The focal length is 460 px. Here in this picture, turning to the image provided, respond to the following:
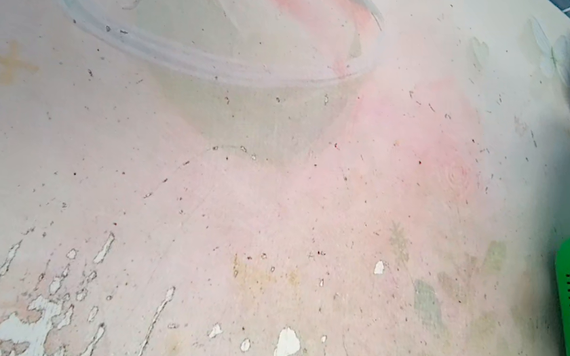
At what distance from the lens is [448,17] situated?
0.495 metres

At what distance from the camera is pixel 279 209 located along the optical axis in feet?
1.107

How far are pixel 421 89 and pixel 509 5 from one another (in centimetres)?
25.4

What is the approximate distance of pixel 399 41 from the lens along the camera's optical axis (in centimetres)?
43.8

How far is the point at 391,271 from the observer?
39.3 cm

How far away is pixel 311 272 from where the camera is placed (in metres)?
0.346

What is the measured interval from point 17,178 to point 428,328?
1.093ft

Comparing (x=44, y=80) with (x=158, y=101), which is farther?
(x=158, y=101)

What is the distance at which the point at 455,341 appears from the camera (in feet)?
1.398

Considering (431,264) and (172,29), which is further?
(431,264)

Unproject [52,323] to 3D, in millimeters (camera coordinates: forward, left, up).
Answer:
(254, 118, -68)

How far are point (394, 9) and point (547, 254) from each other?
1.114 feet

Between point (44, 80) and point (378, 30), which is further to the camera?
point (378, 30)

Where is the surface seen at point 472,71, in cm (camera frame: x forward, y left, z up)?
(50.7, -21.9, 11.5)

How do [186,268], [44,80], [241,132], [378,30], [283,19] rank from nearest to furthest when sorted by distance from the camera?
[44,80], [186,268], [241,132], [283,19], [378,30]

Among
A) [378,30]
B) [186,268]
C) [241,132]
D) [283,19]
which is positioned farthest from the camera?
[378,30]

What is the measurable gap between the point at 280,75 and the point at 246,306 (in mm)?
158

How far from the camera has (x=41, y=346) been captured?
0.250 m

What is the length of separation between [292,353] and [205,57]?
0.201 meters

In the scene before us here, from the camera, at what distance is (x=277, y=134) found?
0.344 metres

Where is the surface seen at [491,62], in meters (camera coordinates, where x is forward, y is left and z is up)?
(0.535, -0.257, 0.133)

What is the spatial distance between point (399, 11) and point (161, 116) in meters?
0.273

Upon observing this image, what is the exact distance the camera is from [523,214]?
1.721 ft
